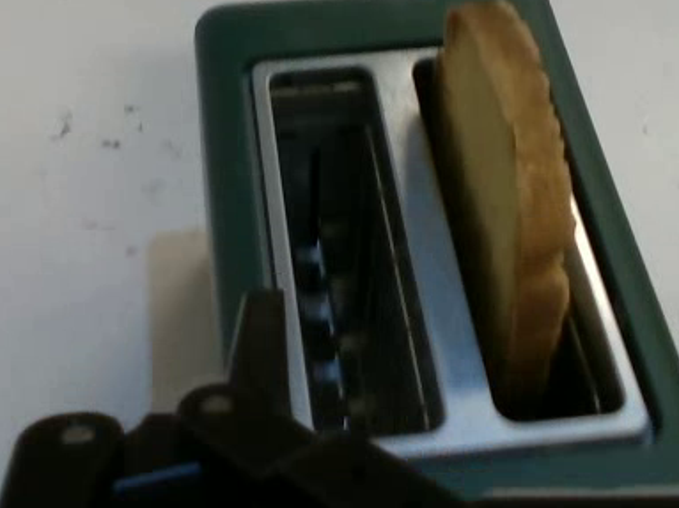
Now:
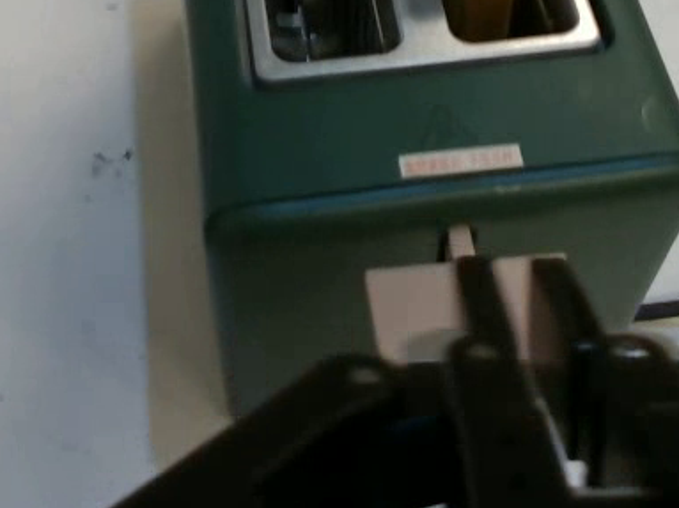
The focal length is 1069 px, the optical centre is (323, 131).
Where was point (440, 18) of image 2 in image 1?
[484, 394]
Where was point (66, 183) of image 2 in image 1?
hidden
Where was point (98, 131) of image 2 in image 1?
[113, 394]
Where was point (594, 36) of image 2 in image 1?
[643, 420]
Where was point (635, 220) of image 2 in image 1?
out of view
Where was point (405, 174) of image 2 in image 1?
out of view
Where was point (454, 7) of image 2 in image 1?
[492, 352]
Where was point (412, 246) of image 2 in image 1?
out of view
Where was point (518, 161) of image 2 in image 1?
out of view
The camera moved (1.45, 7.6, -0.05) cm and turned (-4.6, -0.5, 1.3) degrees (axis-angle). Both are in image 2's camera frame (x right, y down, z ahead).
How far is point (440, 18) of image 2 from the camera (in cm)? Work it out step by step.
In image 1: (484, 394)
Lens distortion: small
With the camera's turn undone = (484, 394) rotated by (4.6, 0.5, -1.3) degrees = (496, 301)
Disparity in y = 301 - 18 = 283 px
Pixels from centre = 301 - 131 = 170 px
Depth = (focal length · move down - pixels from centre · move ahead) / disparity = (1069 · 7.6 - 170 · (-0.05)) / 283 = (8124.4 - (-8.5)) / 283 = 8132.9 / 283 = 28.7 cm
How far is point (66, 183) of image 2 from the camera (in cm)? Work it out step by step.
In image 1: hidden, so can't triangulate
Depth ≈ 44.5 cm
